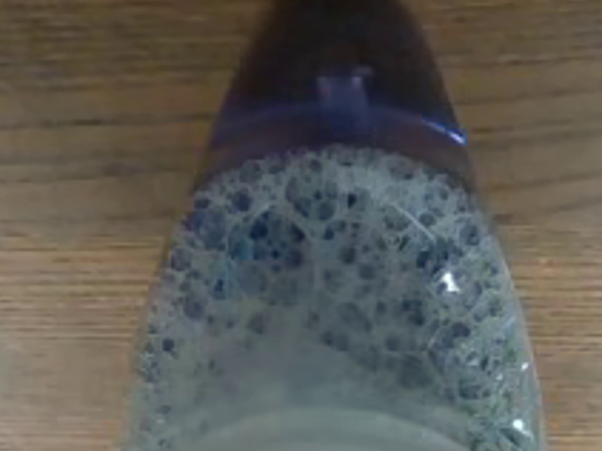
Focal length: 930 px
Can you measure the spot at pixel (135, 184) to the spot at pixel (4, 184)?
(A) 0.014 m (B) 0.028 m (C) 0.007 m (D) 0.057 m
Answer: (B) 0.028 m
Estimate the distance between the camera and the spot at pixel (475, 178).
(A) 0.111 m (B) 0.191 m
Answer: (B) 0.191 m
is the spot at pixel (135, 184) further away than 0.41 m from cam
(A) Yes (B) No
Answer: (B) No
